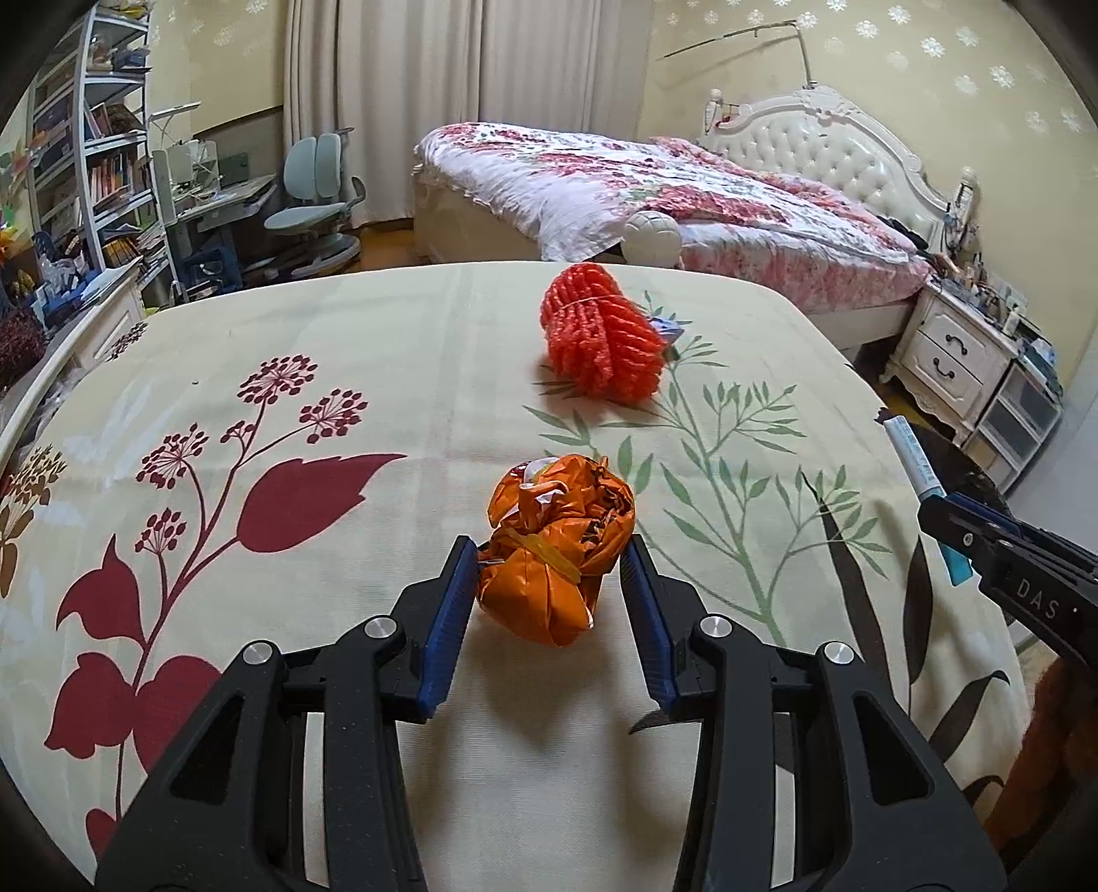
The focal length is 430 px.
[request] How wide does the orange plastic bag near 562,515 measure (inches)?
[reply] 1.4 inches.
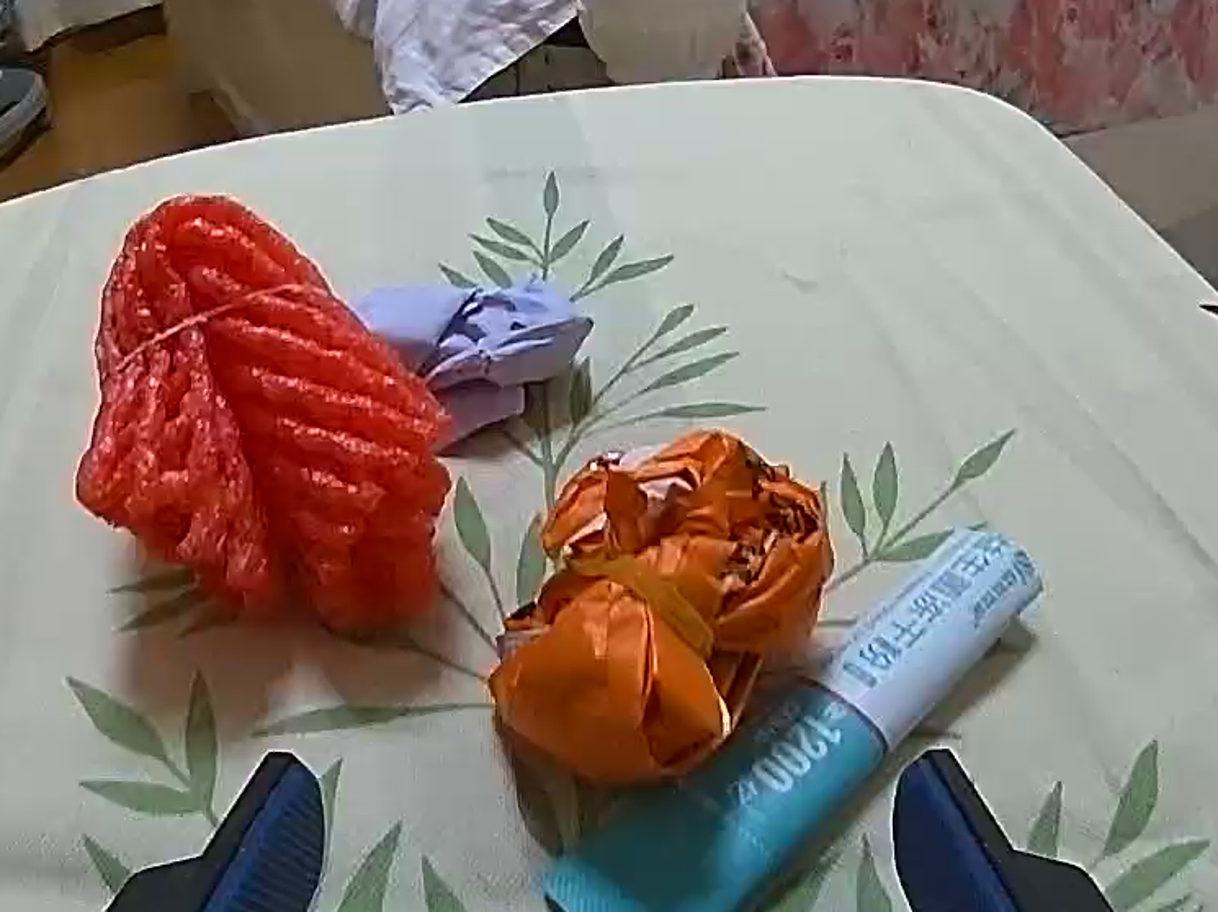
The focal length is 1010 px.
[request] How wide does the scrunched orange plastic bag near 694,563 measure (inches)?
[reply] 1.5 inches.
